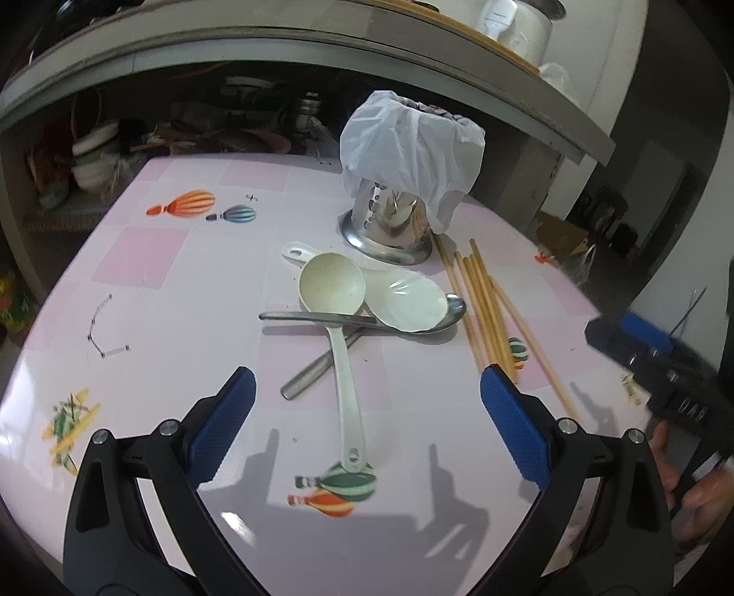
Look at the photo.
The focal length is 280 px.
### Depth ordering question: pixel (191, 439) in front of pixel (434, 125) relative to the camera?
yes

### Is the camera closer to pixel (474, 231) than to pixel (353, 227)?
no

### Would you say pixel (427, 493) sits under 300mm away from the camera?
yes

### i need the depth for pixel (276, 457)
Give it in millimetres. Answer in a sentence.
The range from the camera to pixel (276, 457) is 144mm.

### Quick one: depth of pixel (331, 400)? Give it in millimetres. Answer in a sentence.
The depth at pixel (331, 400) is 184mm.

